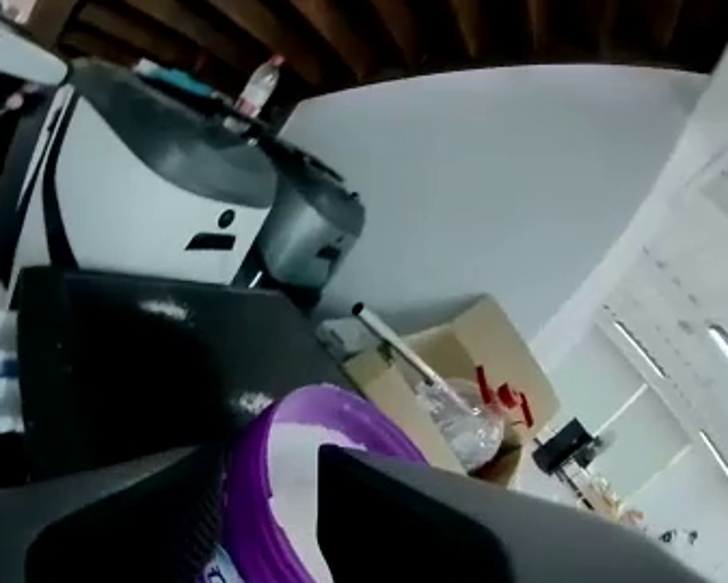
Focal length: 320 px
**Less than 810mm from the camera: is that where the spot at pixel <502, 350> is? Return a boolean.**
False

**Out of the spot at pixel <381, 98> and the tub seen at <277, 536>, which one is the farther away?**
The spot at pixel <381, 98>.

**the spot at pixel <113, 18> further from lens than the spot at pixel <37, 106>
Return a boolean.**
True

**depth of the spot at pixel <122, 35>
(Unit: mm)**
1059mm.

**Can you tell how far the spot at pixel <495, 204> is from the camera, in mm?**
1425mm.

**How far would I have to move to get from the spot at pixel <327, 264> to the tub seen at <277, 536> in a straight line, in mm?**
1270mm.

